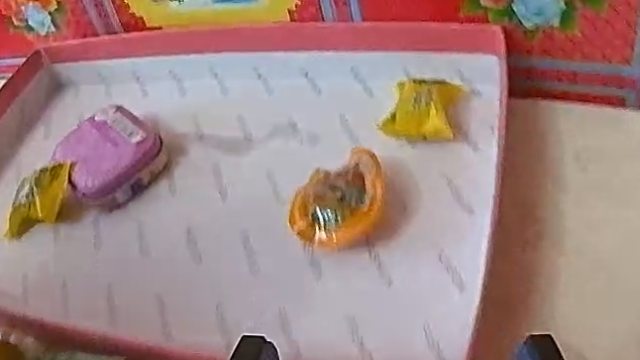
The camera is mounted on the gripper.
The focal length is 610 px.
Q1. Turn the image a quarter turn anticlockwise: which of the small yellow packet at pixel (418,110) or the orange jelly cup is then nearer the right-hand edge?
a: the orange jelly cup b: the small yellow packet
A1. a: the orange jelly cup

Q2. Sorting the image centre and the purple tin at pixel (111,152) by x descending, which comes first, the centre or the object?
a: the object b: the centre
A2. b: the centre

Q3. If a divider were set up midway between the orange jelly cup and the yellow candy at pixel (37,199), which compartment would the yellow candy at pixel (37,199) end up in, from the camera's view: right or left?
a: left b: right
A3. a: left

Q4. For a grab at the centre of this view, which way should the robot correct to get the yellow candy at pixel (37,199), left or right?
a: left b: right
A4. a: left

